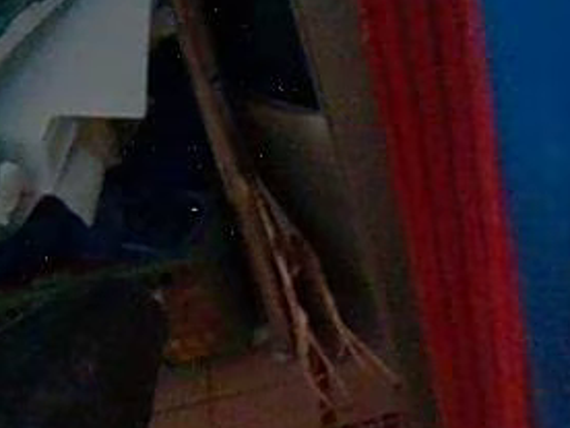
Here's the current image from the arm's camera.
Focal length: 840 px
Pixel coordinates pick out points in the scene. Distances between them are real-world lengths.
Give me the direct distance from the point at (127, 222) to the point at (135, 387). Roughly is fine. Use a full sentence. The estimated distance from the point at (135, 387) to the point at (127, 222) is 0.67 m.
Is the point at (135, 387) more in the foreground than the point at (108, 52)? yep
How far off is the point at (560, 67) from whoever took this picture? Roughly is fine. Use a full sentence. The point at (560, 67) has a depth from the camera of 0.09 m.
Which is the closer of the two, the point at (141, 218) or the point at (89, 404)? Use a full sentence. Checking the point at (141, 218) against the point at (89, 404), the one with less depth is the point at (89, 404).
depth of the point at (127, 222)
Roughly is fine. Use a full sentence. The distance between the lens and the point at (127, 222) is 0.75 m.
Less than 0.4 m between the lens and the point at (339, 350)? nope
